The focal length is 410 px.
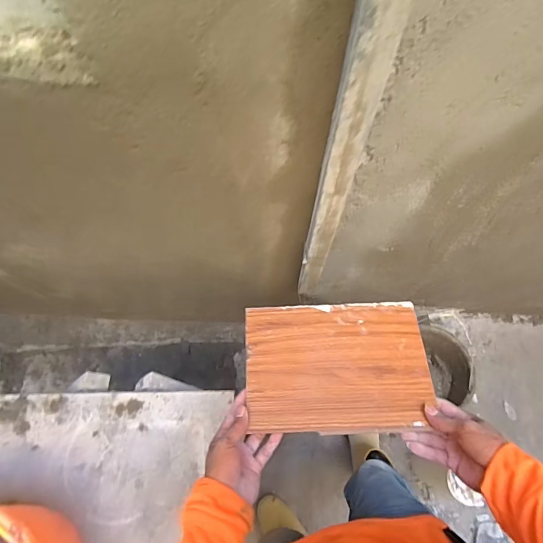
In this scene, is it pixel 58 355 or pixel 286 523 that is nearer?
pixel 286 523

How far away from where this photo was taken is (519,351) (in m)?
1.403

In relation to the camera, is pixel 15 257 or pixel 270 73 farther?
pixel 15 257

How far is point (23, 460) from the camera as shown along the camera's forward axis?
0.777 metres

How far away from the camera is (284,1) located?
1.087ft

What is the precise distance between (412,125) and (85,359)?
1.286m

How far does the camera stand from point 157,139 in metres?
0.506

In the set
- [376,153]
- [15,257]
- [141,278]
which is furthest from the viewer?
[141,278]

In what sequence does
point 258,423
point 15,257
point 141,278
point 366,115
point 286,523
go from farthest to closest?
1. point 286,523
2. point 141,278
3. point 15,257
4. point 258,423
5. point 366,115

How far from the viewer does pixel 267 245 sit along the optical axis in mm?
784

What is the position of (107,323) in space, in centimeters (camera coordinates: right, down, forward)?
(-55.6, 17.6, 137.5)

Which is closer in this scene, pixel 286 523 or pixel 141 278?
pixel 141 278

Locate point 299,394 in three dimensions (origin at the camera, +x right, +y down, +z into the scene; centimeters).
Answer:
(4.2, 18.3, 60.5)

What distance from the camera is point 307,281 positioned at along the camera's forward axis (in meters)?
0.857

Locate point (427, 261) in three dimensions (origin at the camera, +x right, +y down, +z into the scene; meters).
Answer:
(0.402, -0.025, 1.043)

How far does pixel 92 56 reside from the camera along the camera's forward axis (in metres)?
0.387

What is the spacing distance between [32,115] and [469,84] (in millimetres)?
535

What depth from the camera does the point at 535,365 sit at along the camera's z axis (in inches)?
54.96

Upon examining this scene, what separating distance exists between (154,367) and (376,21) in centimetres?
127.5

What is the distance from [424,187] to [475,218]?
0.561ft

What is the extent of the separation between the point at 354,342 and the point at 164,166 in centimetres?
38.6

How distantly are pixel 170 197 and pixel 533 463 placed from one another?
597 millimetres

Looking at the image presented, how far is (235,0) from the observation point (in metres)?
0.335
